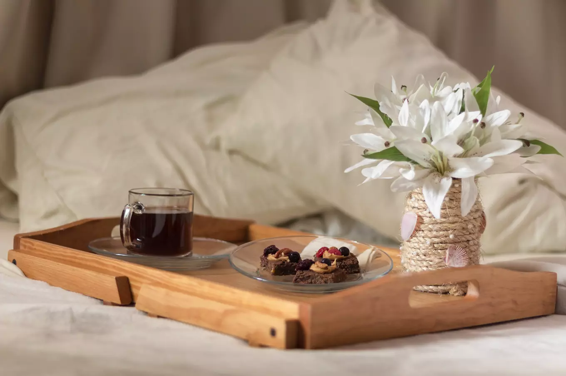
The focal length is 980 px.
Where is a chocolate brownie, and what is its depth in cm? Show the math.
Pixel: (319, 277)
Endpoints: (292, 278), (346, 276)
Size in pixels = sqrt((346 - 292)^2 + (278 - 276)^2) = 54 px
True size: about 5.9 cm
Distance from the camera = focal length * true size / size in pixels = 980 * 5.9 / 54 = 107.1 cm
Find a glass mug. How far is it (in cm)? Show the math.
Pixel: (158, 222)
Endpoints: (120, 228), (192, 217)
Size in pixels = sqrt((192 - 120)^2 + (228 - 217)^2) = 73 px
True size: about 9.0 cm
Distance from the camera = focal length * true size / size in pixels = 980 * 9.0 / 73 = 120.8 cm
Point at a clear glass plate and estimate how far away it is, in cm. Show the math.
Pixel: (307, 250)
Endpoints: (228, 259), (392, 263)
Size in pixels = sqrt((392 - 228)^2 + (263 - 259)^2) = 164 px
True size: about 19.4 cm
Distance from the camera = focal length * true size / size in pixels = 980 * 19.4 / 164 = 115.9 cm
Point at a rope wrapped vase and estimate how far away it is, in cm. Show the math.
Pixel: (441, 237)
Endpoints: (435, 292), (454, 179)
Size in pixels = sqrt((454 - 435)^2 + (292 - 179)^2) = 115 px
True size: about 12.8 cm
Distance from the camera = focal length * true size / size in pixels = 980 * 12.8 / 115 = 109.1 cm
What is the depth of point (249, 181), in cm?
159.4
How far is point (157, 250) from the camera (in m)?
1.202
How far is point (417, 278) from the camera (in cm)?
100.4
